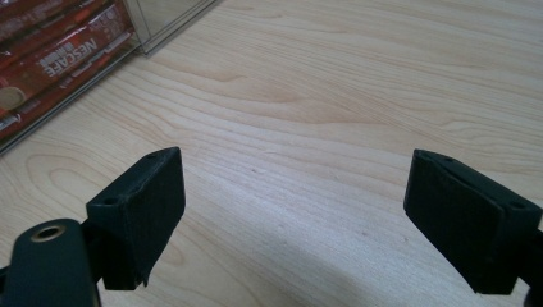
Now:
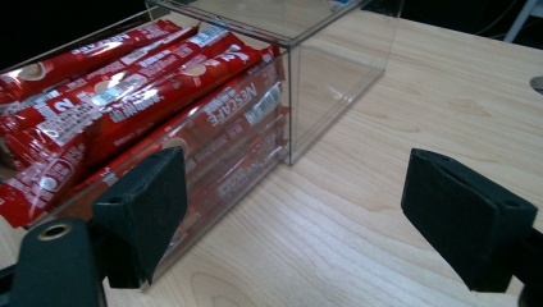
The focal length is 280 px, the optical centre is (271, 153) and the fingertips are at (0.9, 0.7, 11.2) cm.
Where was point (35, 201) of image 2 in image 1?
out of view
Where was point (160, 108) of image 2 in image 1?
out of view
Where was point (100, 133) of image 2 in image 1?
out of view
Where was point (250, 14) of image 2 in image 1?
out of view
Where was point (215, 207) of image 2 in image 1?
[49, 90]
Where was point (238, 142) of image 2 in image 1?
[49, 3]
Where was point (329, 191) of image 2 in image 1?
[196, 74]
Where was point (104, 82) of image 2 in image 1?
out of view
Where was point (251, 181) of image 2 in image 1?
[97, 68]
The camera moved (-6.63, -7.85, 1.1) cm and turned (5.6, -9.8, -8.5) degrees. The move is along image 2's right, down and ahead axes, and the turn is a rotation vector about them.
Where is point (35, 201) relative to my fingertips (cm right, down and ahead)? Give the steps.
Match in image 1: out of view, so can't triangulate
Depth by eye: about 10.1 cm
Right of the camera = (x - centre x) * depth / focal length = (35 - 271) * 10.1 / 280 = -8.5 cm
Down from the camera = (y - centre y) * depth / focal length = (201 - 153) * 10.1 / 280 = 1.7 cm
Offset = (right, down, depth) - fingertips = (-8.5, 1.7, 10.1) - (0.9, 0.7, 11.2) = (-9.4, 1.0, -1.1) cm
Between the fingers? no
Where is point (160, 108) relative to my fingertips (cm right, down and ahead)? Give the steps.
Match in image 1: out of view, so can't triangulate
Depth by eye: about 13.4 cm
Right of the camera = (x - centre x) * depth / focal length = (160 - 271) * 13.4 / 280 = -5.3 cm
Down from the camera = (y - centre y) * depth / focal length = (108 - 153) * 13.4 / 280 = -2.2 cm
Offset = (right, down, depth) - fingertips = (-5.3, -2.2, 13.4) - (0.9, 0.7, 11.2) = (-6.2, -2.9, 2.2) cm
Between the fingers? no
